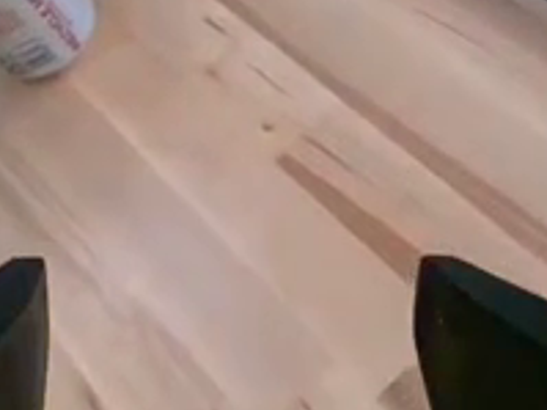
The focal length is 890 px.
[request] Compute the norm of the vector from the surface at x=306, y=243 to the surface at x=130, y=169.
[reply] 0.104 m
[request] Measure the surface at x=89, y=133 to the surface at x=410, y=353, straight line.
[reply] 0.204 m
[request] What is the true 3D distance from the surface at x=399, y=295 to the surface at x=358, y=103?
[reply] 0.096 m
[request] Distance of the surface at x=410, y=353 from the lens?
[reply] 0.378 m
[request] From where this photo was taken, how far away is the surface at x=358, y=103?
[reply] 0.430 m
